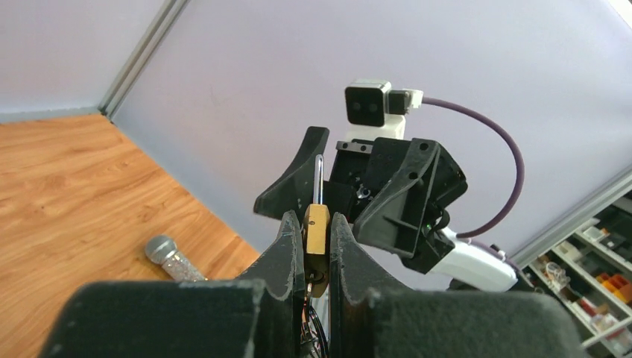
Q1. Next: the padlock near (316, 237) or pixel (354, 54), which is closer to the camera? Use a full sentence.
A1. From the camera's viewpoint, the closer of the padlock near (316, 237) and pixel (354, 54) is the padlock near (316, 237).

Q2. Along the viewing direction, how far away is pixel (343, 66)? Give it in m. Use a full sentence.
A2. Measured from the camera, pixel (343, 66) is 0.741 m away.

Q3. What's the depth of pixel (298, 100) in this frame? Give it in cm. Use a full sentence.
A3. The distance from the camera to pixel (298, 100) is 77.7 cm.

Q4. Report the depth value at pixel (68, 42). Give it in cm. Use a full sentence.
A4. Pixel (68, 42) sits 59.5 cm from the camera.

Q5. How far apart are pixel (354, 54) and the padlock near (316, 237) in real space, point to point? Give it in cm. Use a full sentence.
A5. The 3D distance between pixel (354, 54) and the padlock near (316, 237) comes to 69.6 cm.

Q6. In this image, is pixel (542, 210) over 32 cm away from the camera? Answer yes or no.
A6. Yes

